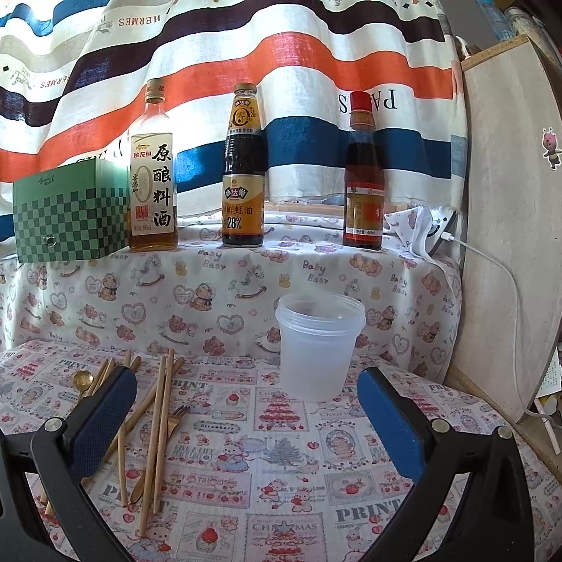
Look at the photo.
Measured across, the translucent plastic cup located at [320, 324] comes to 7.7cm.
